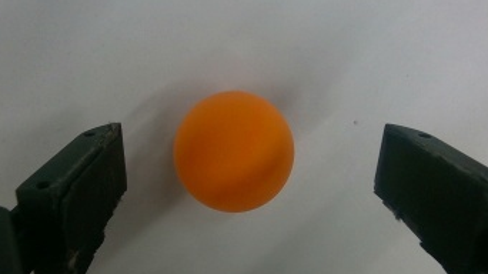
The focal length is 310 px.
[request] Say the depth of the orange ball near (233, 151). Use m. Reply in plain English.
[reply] From the viewpoint of this photo, the orange ball near (233, 151) is 0.097 m away.
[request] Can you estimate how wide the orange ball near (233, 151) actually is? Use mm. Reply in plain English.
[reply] The true width of the orange ball near (233, 151) is 39 mm.
